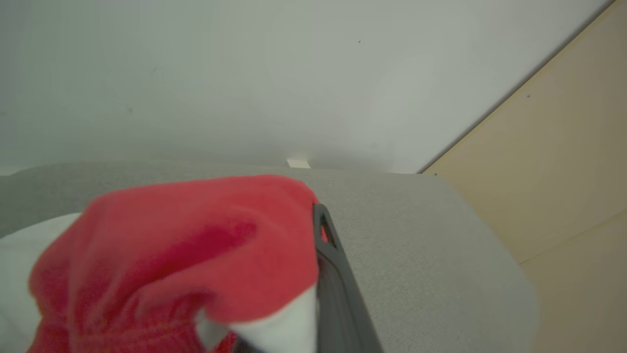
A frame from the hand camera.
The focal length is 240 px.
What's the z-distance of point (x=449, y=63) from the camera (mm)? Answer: Approx. 598 millimeters.
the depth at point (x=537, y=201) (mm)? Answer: Approx. 705 millimeters.
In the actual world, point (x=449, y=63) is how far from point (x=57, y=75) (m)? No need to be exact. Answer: Approx. 0.80 meters.
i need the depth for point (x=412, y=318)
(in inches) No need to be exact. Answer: Approx. 12 inches.
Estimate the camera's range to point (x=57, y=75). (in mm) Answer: Approx. 347 millimeters.
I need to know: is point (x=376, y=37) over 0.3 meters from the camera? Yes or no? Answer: Yes.
